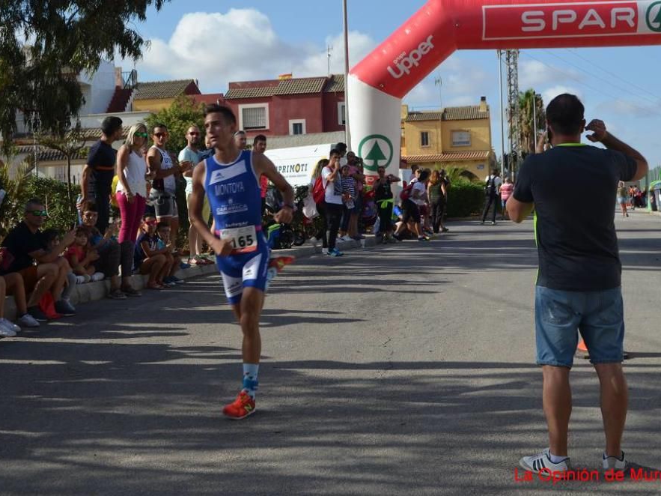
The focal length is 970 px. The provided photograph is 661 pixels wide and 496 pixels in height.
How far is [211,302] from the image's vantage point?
10.9 m

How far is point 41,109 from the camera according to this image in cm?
2106

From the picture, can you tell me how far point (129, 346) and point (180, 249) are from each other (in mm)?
9484

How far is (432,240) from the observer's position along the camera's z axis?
22.6 m

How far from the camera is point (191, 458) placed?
4878 millimetres

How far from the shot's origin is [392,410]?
5763mm

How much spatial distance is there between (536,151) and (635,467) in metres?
1.60

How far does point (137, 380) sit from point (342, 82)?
199 ft

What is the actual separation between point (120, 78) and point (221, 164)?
74.4 meters

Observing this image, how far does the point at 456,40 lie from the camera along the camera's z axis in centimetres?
2163

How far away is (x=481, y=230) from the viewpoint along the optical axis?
27.4 meters

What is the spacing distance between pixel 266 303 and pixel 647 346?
449 centimetres

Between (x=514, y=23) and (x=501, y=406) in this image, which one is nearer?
(x=501, y=406)

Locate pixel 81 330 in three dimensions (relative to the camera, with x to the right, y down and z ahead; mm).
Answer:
(-2322, 771, 8963)

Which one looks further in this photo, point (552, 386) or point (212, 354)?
point (212, 354)

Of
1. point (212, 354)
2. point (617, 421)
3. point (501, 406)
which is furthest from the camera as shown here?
point (212, 354)

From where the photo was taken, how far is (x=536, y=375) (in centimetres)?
667

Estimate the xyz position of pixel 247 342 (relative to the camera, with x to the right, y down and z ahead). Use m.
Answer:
(-0.52, 0.59, 6.03)

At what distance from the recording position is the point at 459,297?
1099 cm

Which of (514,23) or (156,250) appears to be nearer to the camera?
(156,250)

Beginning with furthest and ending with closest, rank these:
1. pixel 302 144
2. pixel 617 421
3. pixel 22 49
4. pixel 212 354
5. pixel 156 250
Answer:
pixel 302 144 > pixel 22 49 > pixel 156 250 > pixel 212 354 > pixel 617 421

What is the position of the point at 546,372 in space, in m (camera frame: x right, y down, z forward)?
(1.02, 0.59, 4.57)

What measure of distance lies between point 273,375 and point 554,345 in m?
2.78
